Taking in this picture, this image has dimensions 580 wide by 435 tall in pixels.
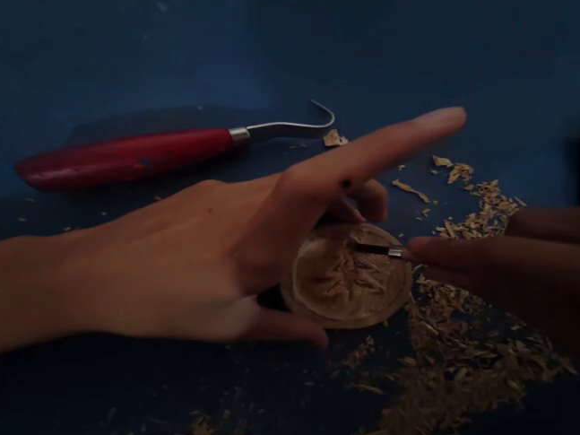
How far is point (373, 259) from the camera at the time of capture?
160mm

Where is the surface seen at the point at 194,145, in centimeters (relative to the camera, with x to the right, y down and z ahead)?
(-4.6, -4.6, 13.2)

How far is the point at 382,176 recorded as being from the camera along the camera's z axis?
176mm

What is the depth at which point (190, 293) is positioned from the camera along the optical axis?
0.328 feet

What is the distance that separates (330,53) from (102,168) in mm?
161

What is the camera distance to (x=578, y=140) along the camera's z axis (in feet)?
0.678

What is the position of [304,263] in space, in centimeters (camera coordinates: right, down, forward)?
(0.9, 3.4, 16.1)

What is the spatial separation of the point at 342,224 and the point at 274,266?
73 mm

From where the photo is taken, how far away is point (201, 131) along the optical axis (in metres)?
0.132

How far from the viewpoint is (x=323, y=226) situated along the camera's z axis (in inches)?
6.08

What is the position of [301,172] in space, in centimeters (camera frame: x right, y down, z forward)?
(0.3, -1.6, 7.3)

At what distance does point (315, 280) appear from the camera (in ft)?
0.539

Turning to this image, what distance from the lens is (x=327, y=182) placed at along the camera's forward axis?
71mm

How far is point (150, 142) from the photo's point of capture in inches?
4.88
